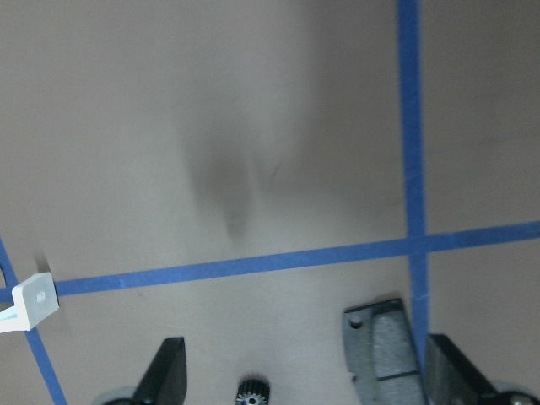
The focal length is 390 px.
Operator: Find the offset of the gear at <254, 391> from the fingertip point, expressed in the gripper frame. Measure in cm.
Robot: Left 2.4 cm, down 6.8 cm and forward 7.5 cm
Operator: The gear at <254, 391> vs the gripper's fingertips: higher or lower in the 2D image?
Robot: Lower
